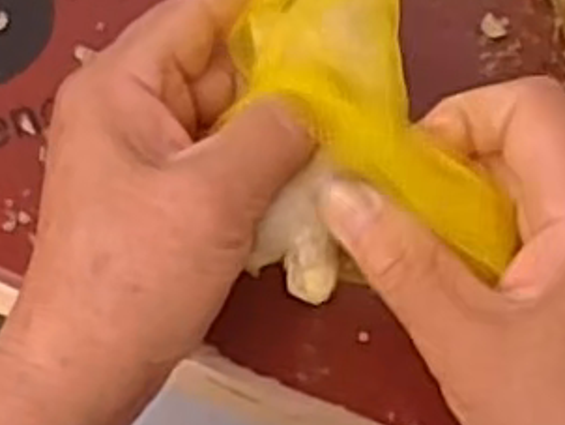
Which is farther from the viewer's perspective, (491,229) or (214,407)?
(214,407)

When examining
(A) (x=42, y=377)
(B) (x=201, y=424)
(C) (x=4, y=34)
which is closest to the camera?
(A) (x=42, y=377)

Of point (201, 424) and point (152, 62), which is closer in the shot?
point (152, 62)

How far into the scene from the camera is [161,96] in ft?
1.07

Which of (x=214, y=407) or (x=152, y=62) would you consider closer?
(x=152, y=62)

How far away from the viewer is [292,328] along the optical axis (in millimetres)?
388

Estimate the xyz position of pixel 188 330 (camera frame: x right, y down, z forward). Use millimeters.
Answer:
(-25, 31, 310)

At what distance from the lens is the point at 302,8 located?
0.34m

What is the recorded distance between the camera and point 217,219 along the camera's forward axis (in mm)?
303

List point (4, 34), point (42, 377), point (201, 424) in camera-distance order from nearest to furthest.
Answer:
point (42, 377)
point (4, 34)
point (201, 424)

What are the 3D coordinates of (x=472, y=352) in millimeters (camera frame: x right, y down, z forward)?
(48, 35, 301)

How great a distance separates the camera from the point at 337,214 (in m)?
0.32

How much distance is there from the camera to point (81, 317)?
0.988 ft

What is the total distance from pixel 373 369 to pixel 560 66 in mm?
143

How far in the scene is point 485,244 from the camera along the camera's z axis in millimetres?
318

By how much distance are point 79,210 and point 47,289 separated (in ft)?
0.07

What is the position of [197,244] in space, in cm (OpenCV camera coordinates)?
(-2.2, 0.8, 30.2)

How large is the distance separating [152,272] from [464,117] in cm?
9.7

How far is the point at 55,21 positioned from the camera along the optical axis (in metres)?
0.44

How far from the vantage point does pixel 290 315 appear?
1.280 ft

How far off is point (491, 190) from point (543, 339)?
0.161ft

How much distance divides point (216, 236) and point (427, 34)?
6.76 inches

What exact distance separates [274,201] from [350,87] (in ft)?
0.14
